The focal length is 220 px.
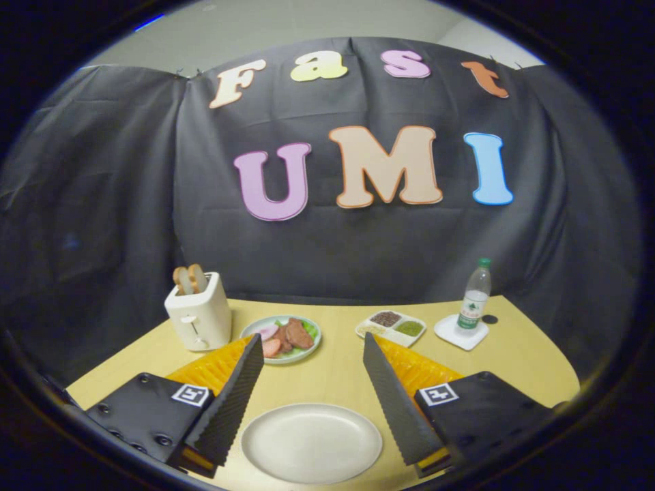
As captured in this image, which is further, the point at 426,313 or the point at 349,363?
the point at 426,313

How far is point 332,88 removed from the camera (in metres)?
0.646

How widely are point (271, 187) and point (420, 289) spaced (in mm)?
683

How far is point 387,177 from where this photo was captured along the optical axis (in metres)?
0.686

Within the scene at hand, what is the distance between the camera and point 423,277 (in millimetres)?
735

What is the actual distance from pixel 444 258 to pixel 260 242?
0.673m

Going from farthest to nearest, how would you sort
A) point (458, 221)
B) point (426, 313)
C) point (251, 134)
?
point (251, 134) > point (458, 221) > point (426, 313)

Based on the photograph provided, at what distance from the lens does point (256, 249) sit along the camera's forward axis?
0.820 metres

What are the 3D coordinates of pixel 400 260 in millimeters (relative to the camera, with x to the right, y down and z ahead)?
(249, 56, 737)

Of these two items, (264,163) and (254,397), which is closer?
(254,397)

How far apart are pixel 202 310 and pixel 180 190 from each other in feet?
2.452

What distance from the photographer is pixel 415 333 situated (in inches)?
19.52

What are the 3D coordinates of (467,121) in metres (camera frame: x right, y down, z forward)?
(0.529, -0.540, 0.586)

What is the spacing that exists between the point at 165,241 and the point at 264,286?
0.551 m

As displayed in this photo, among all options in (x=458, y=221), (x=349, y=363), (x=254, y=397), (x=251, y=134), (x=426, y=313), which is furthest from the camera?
(x=251, y=134)

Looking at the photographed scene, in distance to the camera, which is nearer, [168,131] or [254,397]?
[254,397]

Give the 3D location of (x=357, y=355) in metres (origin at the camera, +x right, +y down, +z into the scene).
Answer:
(0.069, 0.284, 0.445)

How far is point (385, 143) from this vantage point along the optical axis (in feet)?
2.181

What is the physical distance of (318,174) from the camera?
0.727m

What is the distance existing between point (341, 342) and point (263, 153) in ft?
2.500

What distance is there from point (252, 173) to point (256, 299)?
572 mm

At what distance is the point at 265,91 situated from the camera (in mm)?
691

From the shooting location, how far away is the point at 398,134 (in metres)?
0.648
